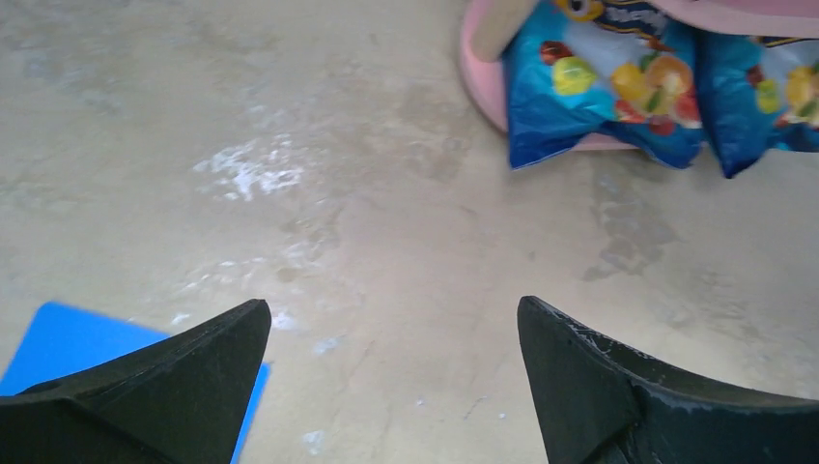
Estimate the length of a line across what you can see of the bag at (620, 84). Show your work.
Real span: about 15.7 cm
Edges: (506, 84), (693, 84)
Apparent span = 693 - 506 = 187 px
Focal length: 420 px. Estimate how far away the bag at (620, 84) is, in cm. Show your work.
Depth = focal length * real span / apparent span = 420 * 15.7 / 187 = 35.3 cm
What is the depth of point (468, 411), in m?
0.335
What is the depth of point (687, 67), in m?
0.342
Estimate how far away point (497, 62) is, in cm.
35.5
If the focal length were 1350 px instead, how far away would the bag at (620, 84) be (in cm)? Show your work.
Depth = focal length * real span / apparent span = 1350 * 15.7 / 187 = 113.3 cm
